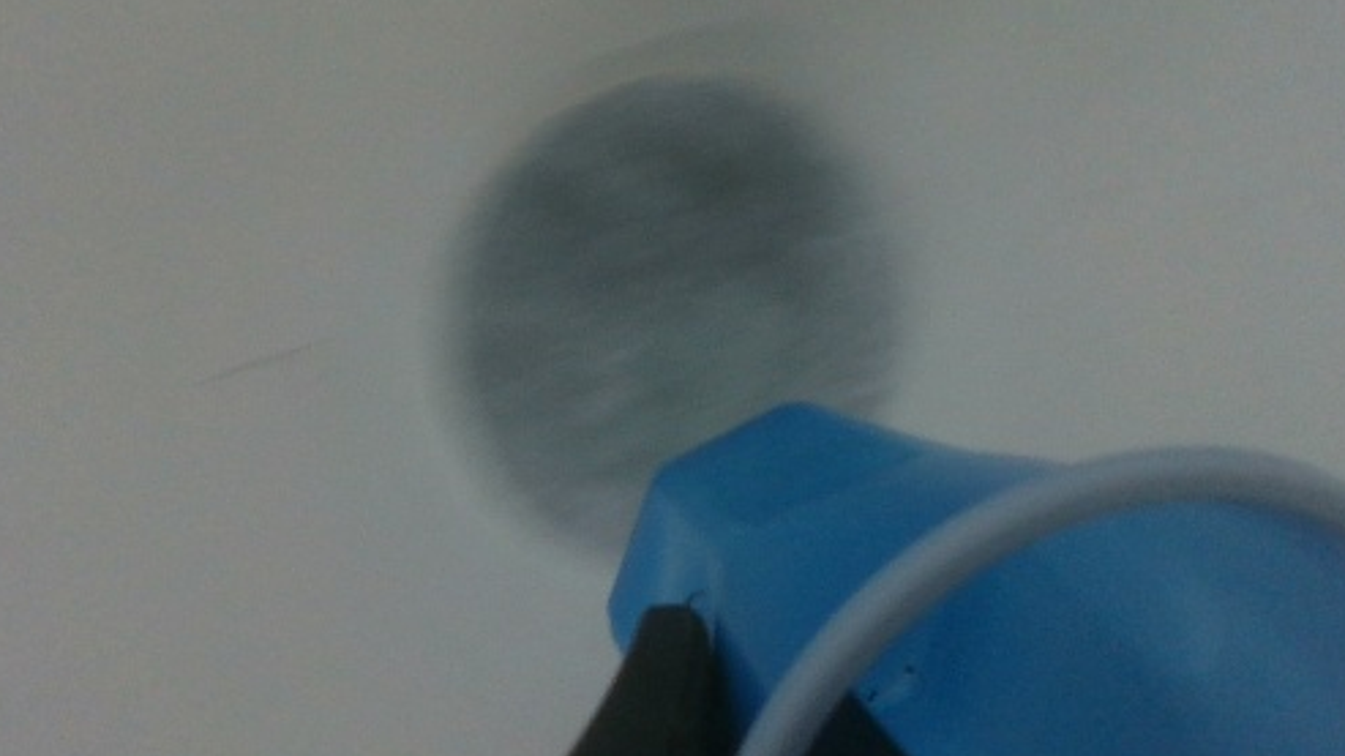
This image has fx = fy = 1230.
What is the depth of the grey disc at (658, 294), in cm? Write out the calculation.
Real span ~ 8.7 cm
Endpoints: (458, 402), (864, 183)
Apparent span = sqrt((864 - 458)**2 + (402 - 183)**2) = 461 px
Depth = focal length * real span / apparent span = 1230 * 8.7 / 461 = 23.2 cm
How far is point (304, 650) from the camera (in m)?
0.21
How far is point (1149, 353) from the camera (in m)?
0.26
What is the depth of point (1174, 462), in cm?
25.8
